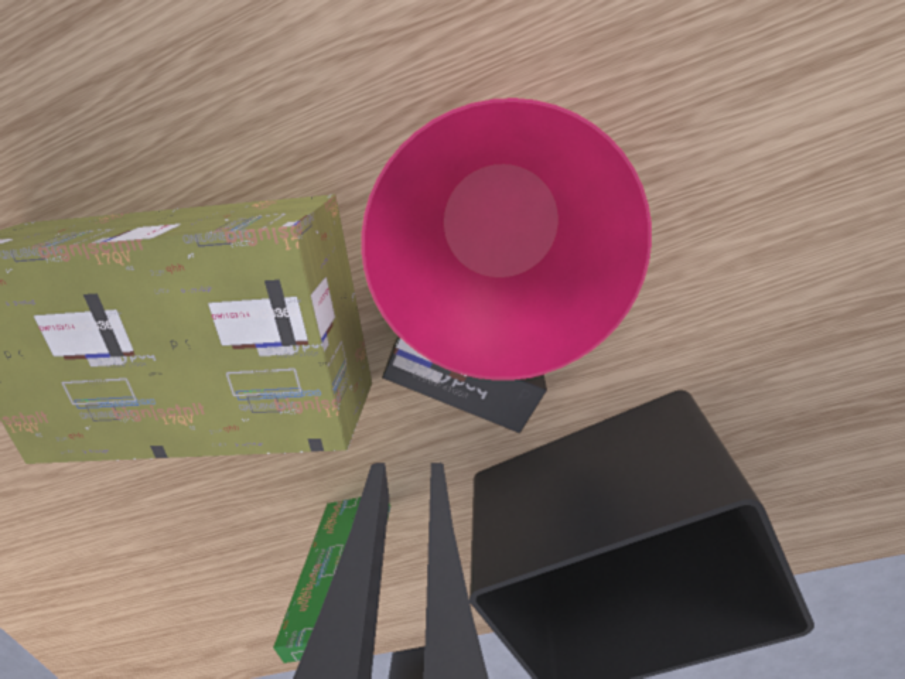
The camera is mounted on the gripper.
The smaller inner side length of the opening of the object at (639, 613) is 111 millimetres.
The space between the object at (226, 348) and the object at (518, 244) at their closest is 27 millimetres.
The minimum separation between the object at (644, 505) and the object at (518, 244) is 92 millimetres.
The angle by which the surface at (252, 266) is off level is 0°.
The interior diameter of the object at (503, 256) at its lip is 133 millimetres.
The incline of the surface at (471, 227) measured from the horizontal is 0°.
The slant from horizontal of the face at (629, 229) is 66°.
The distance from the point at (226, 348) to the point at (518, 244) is 171 millimetres.
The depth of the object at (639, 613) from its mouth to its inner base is 99 millimetres.
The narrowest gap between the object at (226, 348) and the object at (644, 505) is 107 millimetres.
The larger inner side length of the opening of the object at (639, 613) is 162 millimetres.
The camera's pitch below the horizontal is 63°.
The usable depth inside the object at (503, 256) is 62 millimetres.
